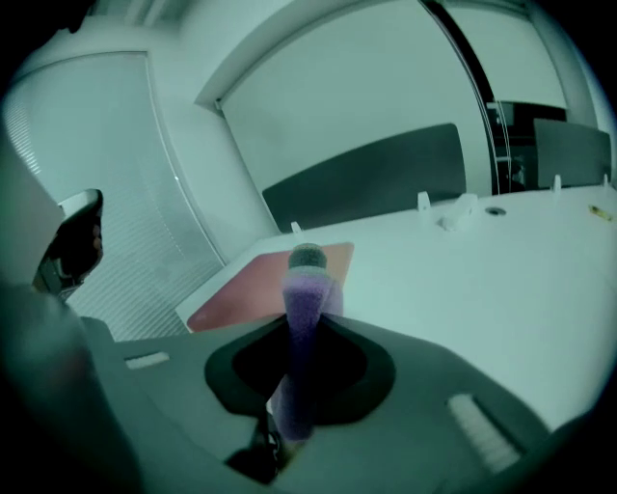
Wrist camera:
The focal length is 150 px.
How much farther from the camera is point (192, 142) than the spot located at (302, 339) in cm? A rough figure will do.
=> 54
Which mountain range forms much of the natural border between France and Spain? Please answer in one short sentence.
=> The Pyrenees form much of the natural border between France and Spain.
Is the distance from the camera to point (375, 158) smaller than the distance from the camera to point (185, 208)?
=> yep
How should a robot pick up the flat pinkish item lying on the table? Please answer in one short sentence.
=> It should grasp the item gently by one edge and lift it slowly.
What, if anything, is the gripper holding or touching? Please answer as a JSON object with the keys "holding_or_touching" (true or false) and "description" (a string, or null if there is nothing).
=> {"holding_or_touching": true, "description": "a fuzzy-looking purple object with a dark greyish-green end"}
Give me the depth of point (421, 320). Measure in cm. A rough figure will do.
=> 17
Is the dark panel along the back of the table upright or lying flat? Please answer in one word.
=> Upright
